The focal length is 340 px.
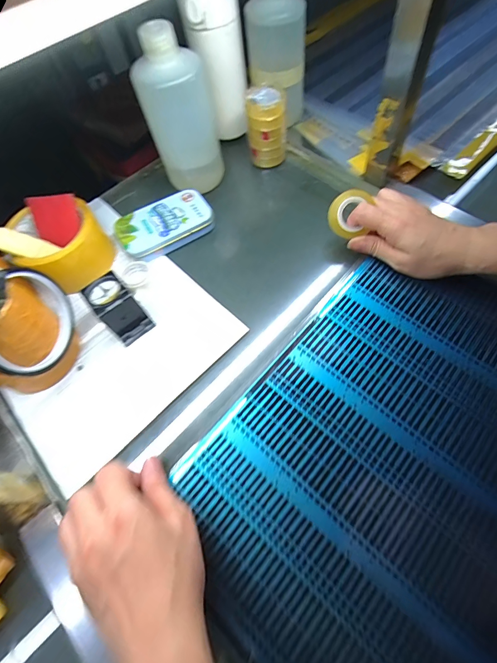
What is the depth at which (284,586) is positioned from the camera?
250mm

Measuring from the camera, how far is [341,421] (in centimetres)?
29.3

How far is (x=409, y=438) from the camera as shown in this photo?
0.281 metres

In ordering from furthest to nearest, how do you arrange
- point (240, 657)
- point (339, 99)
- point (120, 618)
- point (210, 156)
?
point (339, 99) → point (210, 156) → point (240, 657) → point (120, 618)

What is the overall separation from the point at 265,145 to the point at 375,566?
0.448m

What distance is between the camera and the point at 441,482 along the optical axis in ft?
0.868

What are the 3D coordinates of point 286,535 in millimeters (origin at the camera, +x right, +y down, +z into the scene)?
(29, 153, 263)

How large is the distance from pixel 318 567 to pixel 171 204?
38.9 cm

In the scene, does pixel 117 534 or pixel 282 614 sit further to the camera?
pixel 282 614

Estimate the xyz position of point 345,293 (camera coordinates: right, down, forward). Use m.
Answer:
(0.102, -0.041, 0.347)

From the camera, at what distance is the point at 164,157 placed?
0.404 m

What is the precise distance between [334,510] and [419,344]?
0.539ft

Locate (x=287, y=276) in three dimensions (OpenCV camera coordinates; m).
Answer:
(0.062, -0.088, 0.527)

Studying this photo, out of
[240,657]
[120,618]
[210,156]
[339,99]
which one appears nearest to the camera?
[120,618]

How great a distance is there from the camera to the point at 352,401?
29.8 centimetres

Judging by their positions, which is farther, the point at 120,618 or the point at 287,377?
the point at 287,377

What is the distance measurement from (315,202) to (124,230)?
0.798 feet

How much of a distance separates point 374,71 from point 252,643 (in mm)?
642

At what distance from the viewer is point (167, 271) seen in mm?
385

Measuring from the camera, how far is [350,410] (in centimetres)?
29.6

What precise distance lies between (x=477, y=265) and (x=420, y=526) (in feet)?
0.745

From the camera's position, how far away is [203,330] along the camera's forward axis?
1.168 ft

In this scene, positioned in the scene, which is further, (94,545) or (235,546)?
(235,546)
